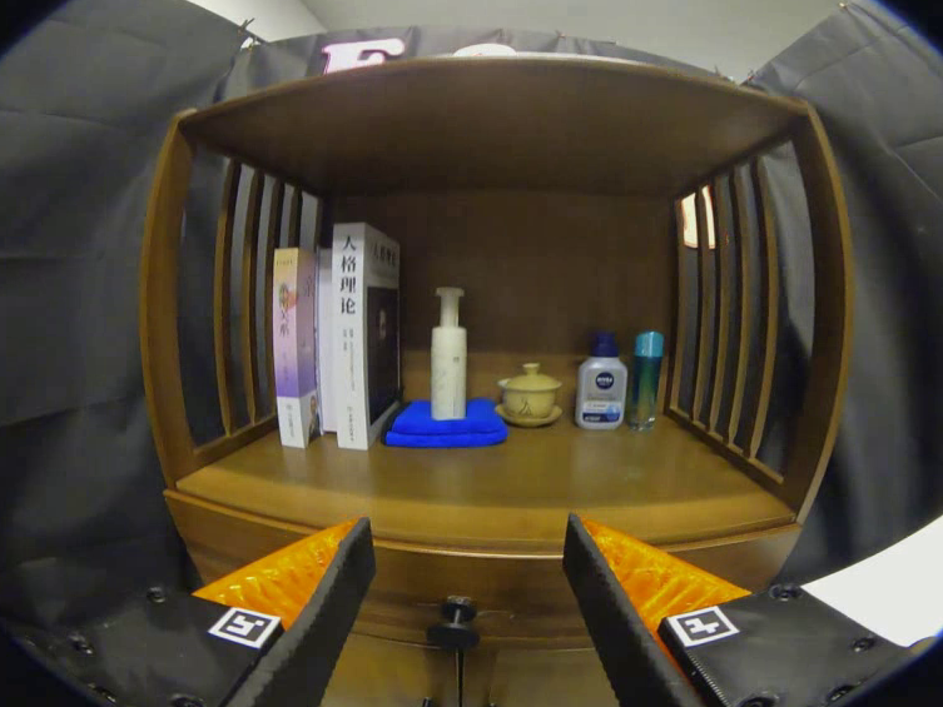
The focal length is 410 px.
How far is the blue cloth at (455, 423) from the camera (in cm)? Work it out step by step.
Physical size ≈ 12.0 cm
Edges: (391, 426), (503, 421)
Size in the image = √((503 - 391)² + (426 - 421)²) = 112 px
Depth = focal length × physical size / size in the image = 410 × 12.0 / 112 = 43.9 cm
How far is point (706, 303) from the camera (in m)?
0.442
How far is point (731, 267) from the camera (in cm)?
38.8
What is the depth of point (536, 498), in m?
0.316
